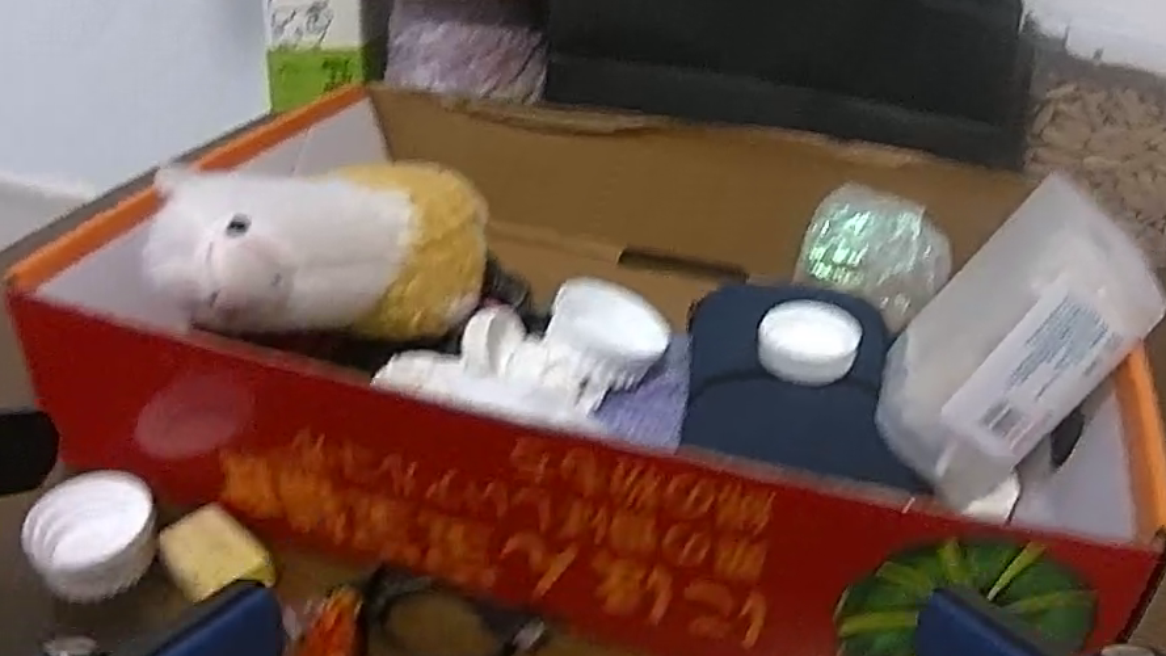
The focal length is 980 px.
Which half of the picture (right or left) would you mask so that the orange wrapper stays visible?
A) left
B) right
B) right
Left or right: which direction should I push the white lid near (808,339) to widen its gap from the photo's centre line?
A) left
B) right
B) right
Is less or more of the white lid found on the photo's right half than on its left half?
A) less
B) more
B) more
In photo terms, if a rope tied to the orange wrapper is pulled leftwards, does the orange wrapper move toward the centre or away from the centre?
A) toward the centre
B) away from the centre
B) away from the centre
